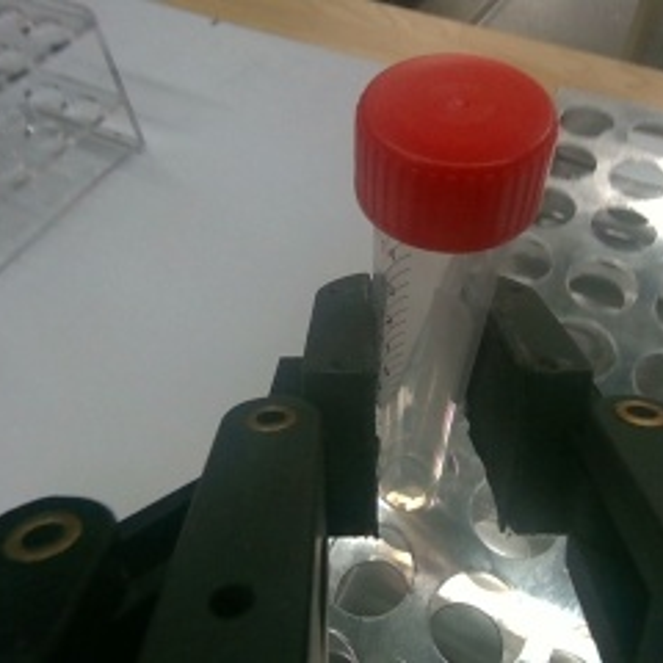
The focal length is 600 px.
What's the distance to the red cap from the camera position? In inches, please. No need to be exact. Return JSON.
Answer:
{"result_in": 2}
